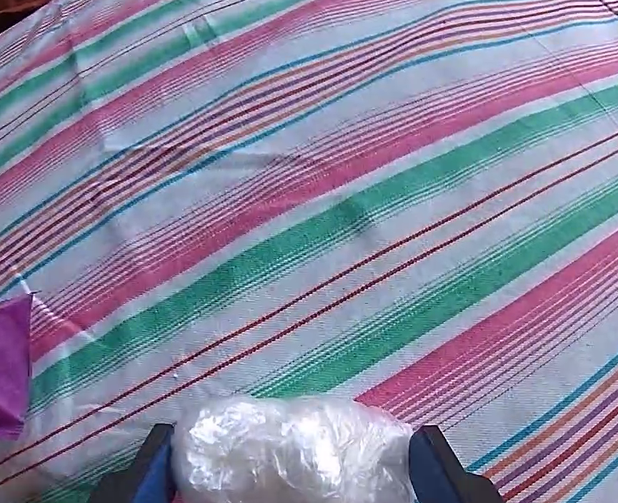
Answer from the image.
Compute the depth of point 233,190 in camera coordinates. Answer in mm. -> 172 millimeters
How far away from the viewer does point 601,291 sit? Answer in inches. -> 5.6 inches
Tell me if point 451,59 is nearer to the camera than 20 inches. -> yes
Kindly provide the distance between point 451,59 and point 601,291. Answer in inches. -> 5.0 inches
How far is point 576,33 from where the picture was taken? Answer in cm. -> 20.2 centimeters
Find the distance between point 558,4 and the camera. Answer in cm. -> 21.4 centimeters
